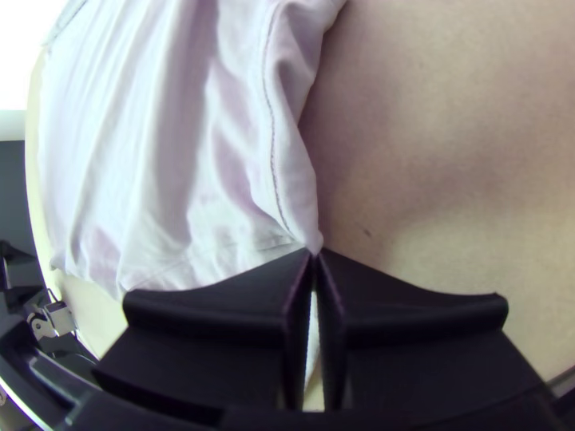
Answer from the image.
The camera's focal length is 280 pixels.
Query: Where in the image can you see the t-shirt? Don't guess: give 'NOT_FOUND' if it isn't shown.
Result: <212, 160>
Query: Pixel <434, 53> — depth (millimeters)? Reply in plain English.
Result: Roughly 94 millimetres.
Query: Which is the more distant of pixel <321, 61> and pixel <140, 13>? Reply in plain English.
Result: pixel <140, 13>
